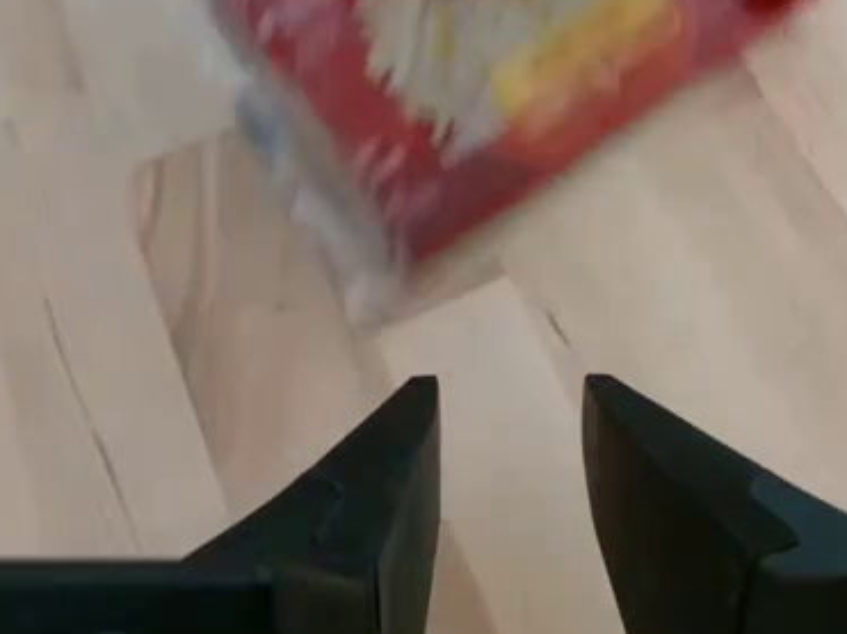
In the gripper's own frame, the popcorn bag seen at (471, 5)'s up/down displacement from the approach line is 53 mm up.
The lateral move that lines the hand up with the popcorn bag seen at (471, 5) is 4 mm to the left.
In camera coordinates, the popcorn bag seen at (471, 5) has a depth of 218 mm.
